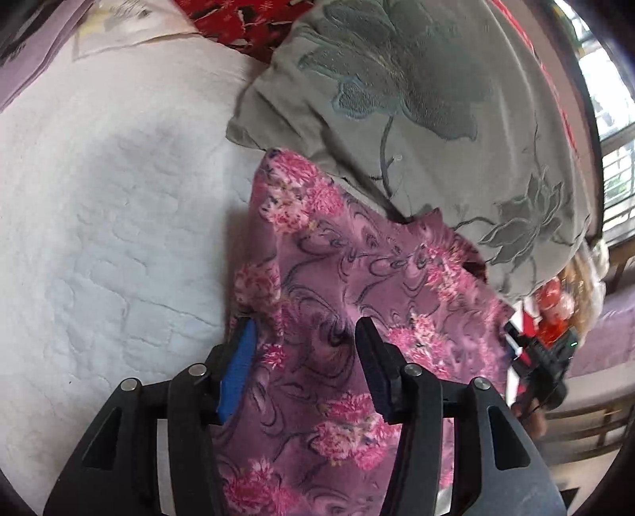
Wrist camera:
Operator: which one is more distant the grey embroidered cushion seen at x=417, y=119 or the spot at pixel x=304, y=218
Robot: The grey embroidered cushion seen at x=417, y=119.
Operator: what depth is the spot at pixel x=141, y=276 at
Robot: About 4.3 in.
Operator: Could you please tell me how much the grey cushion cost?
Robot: Sorry, the photo can't show that.
Operator: Quick one: depth of the spot at pixel x=356, y=119?
Robot: About 7.4 in.
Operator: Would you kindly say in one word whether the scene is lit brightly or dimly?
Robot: Brightly
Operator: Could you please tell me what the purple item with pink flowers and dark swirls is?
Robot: It is a piece of floral patterned fabric, possibly a folded garment.
